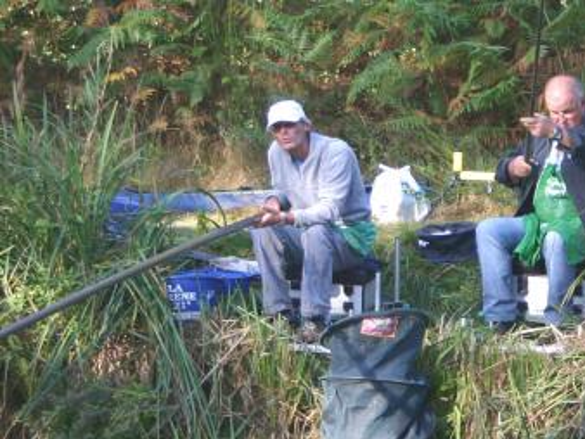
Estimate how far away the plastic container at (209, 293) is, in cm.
1562.5
